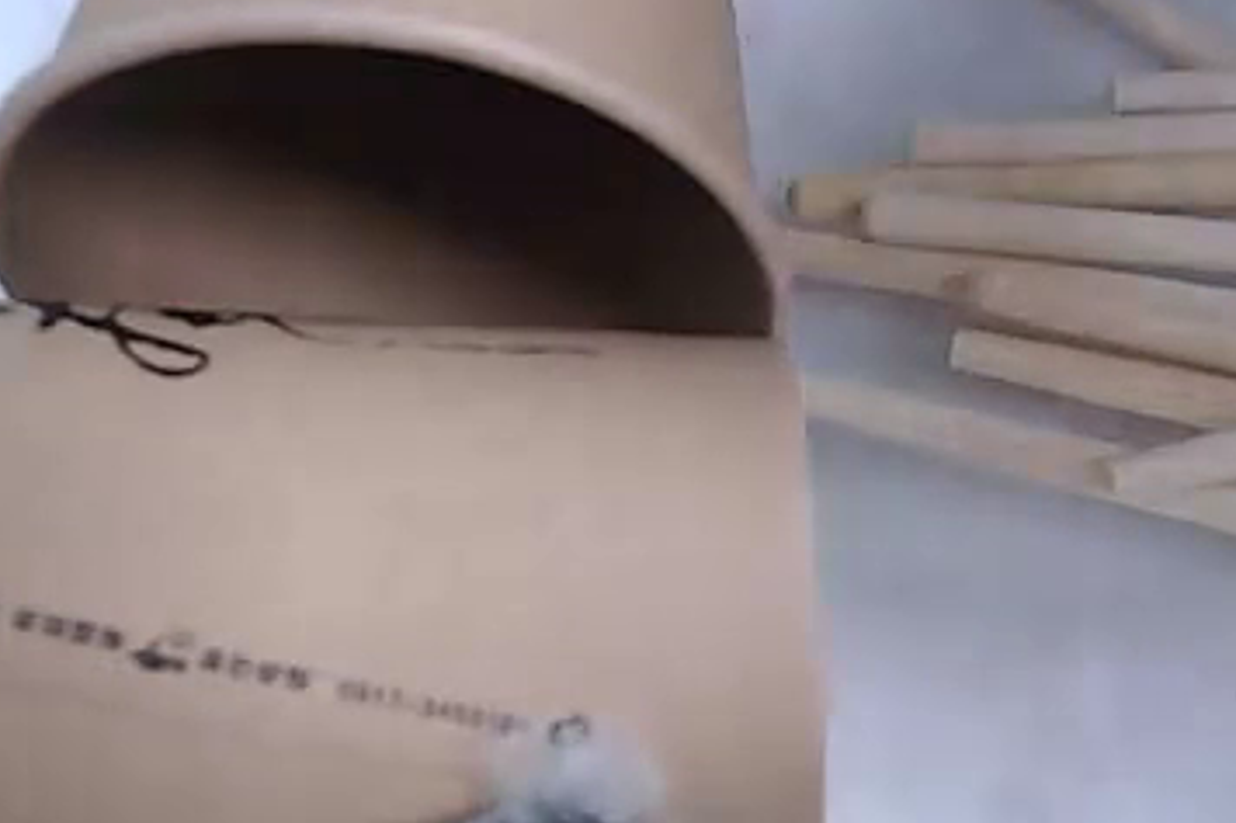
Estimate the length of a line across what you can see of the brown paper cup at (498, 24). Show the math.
Actual span ≈ 5.9 cm
Endpoints: (71, 24), (730, 24)
Span in the image = 730 - 71 = 659 px
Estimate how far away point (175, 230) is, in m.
0.163
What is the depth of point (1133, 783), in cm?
16.3
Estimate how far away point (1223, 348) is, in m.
0.172
